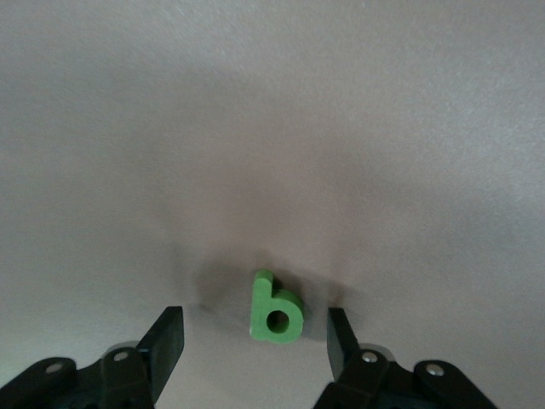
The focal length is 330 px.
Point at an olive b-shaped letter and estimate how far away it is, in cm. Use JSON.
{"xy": [277, 308], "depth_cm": 14.1}
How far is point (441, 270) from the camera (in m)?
0.14
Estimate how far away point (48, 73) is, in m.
0.14
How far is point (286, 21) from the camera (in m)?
0.12
